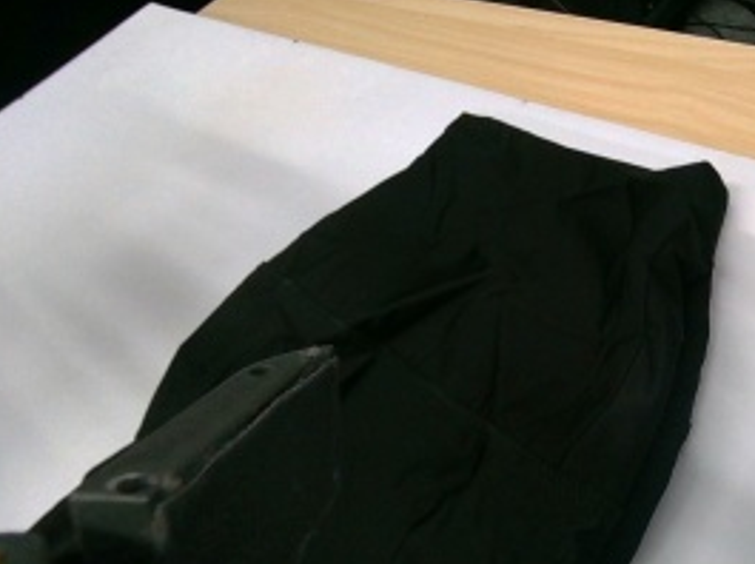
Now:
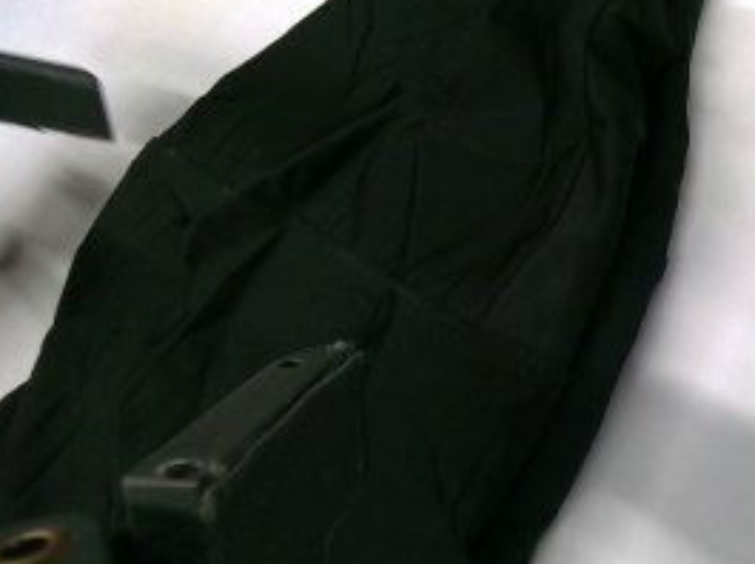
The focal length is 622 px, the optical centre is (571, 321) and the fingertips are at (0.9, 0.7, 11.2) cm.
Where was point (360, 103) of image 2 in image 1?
[444, 259]
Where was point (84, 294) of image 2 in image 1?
[185, 387]
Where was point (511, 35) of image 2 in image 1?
[574, 228]
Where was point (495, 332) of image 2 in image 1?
[570, 474]
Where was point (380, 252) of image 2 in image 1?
[465, 391]
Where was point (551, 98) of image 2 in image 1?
[614, 294]
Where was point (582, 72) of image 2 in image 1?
[645, 288]
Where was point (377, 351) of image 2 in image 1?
[472, 475]
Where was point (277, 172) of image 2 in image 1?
[382, 313]
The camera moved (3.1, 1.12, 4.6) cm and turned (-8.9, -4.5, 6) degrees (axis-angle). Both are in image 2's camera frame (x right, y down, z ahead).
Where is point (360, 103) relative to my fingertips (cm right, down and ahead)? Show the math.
In image 1: (444, 259)
Lens distortion: small
With the camera's turn undone = (444, 259) rotated by (8.9, 4.5, -6) degrees = (481, 172)
Disparity in x = 481 - 360 = 121 px
Pixels from centre = 481 - 571 = -90 px
Depth = (focal length · move right - pixels from centre · move ahead) / disparity = (622 · 3.1 - (-90) · 4.6) / 121 = (1928.2 - (-414)) / 121 = 2342.2 / 121 = 19.4 cm
Right of the camera = (x - centre x) · depth / focal length = (360 - 571) · 19.4 / 622 = -6.6 cm
Down from the camera = (y - centre y) · depth / focal length = (103 - 321) · 19.4 / 622 = -6.8 cm
Offset = (right, down, depth) - fingertips = (-6.6, -6.8, 19.4) - (0.9, 0.7, 11.2) = (-7.5, -7.5, 8.2) cm
Between the fingers? no
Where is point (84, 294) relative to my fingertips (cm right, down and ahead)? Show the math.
In image 1: (185, 387)
Lens distortion: small
With the camera's turn undone = (185, 387) rotated by (8.9, 4.5, -6) degrees = (256, 325)
Disparity in x = 256 - 84 = 172 px
Pixels from centre = 256 - 571 = -315 px
Depth = (focal length · move right - pixels from centre · move ahead) / disparity = (622 · 3.1 - (-315) · 4.6) / 172 = (1928.2 - (-1449)) / 172 = 3377.2 / 172 = 19.6 cm
Right of the camera ≈ -15.5 cm
Down from the camera ≈ -0.9 cm
Offset = (right, down, depth) - fingertips = (-15.5, -0.9, 19.6) - (0.9, 0.7, 11.2) = (-16.4, -1.6, 8.4) cm
Between the fingers? no
